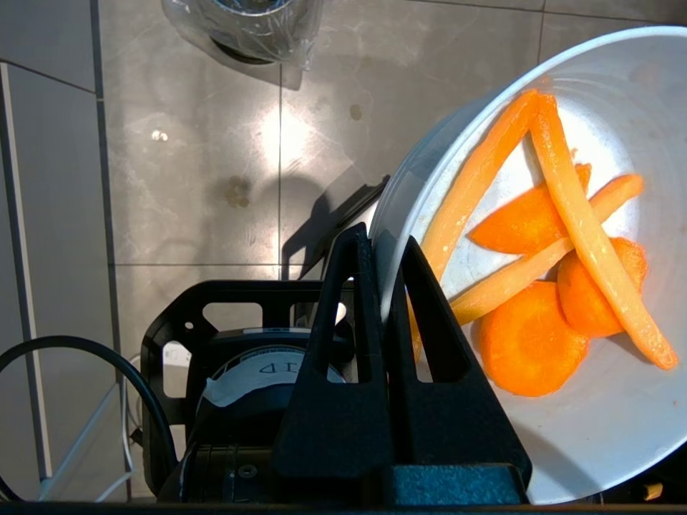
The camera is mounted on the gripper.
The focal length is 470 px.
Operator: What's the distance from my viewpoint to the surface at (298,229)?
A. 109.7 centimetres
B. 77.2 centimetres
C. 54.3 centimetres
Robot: A
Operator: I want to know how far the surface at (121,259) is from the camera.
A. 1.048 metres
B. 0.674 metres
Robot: A
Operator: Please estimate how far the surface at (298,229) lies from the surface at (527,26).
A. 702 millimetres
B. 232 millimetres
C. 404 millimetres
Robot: A
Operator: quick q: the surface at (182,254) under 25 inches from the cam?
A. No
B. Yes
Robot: A
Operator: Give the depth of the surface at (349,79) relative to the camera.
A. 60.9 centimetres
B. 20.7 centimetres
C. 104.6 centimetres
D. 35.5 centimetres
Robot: C
